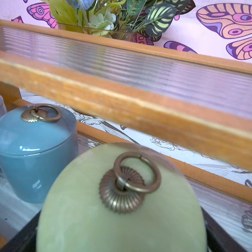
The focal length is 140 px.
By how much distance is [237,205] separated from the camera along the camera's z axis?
0.660 feet

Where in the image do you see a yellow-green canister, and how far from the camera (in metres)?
[119, 218], 0.061 metres

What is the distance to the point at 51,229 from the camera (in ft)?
0.199

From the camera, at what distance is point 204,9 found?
36.6cm

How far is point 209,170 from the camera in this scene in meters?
0.246

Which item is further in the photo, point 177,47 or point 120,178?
point 177,47

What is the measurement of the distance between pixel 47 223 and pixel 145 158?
56 millimetres

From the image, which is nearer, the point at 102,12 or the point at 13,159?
the point at 13,159

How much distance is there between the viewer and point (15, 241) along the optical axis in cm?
6.0

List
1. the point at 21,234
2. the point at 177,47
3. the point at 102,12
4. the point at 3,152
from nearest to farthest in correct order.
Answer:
the point at 21,234 → the point at 3,152 → the point at 102,12 → the point at 177,47

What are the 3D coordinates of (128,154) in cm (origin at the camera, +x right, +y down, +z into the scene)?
(0.1, 1.6, 8.6)

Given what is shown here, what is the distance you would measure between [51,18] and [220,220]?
646 millimetres

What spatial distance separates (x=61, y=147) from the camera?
5.10 inches

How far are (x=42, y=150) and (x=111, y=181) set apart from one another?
0.082 m

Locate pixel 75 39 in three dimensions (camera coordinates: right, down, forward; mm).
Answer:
(-62, -98, 168)

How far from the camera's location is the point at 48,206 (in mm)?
67

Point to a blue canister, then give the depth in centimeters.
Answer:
[34,148], 11.8 centimeters

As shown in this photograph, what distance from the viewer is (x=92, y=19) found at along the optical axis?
9.95 inches

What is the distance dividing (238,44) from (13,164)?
20.87 inches
